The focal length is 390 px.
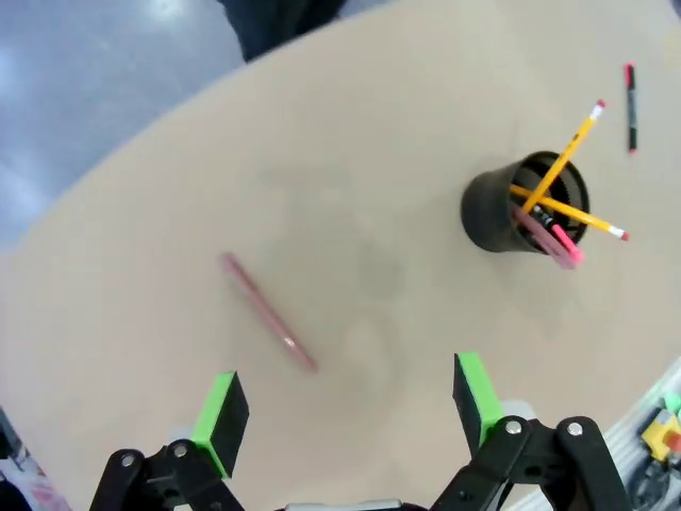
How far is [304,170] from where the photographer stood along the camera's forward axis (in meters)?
0.35

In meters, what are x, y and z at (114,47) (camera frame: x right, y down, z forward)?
(-0.931, -0.864, 1.183)

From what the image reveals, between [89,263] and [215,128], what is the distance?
0.19 meters

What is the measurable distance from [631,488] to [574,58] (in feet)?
2.68

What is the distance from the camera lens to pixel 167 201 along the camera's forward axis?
34.6 centimetres

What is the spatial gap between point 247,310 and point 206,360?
0.219 feet

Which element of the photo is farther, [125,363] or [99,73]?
[99,73]

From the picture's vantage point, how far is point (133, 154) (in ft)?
1.12

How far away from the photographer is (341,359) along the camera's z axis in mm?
366

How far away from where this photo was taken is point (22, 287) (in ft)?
1.09

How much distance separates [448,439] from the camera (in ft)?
1.25

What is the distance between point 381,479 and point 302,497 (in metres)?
0.09

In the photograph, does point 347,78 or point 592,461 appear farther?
point 347,78

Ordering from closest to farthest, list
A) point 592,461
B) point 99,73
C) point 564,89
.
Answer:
point 592,461 < point 564,89 < point 99,73

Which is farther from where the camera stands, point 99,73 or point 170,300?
point 99,73

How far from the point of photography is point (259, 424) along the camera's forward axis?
0.36m

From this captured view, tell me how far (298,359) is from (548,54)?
1.459 feet

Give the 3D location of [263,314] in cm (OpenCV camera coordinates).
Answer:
(-7.8, 4.9, 35.7)

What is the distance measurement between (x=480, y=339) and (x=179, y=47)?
1.44 meters

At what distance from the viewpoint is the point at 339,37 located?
0.35 metres

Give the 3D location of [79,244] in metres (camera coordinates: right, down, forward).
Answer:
(-0.280, -0.019, 0.339)

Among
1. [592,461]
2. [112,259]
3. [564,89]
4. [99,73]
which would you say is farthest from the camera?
[99,73]

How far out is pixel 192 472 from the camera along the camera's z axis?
88 mm
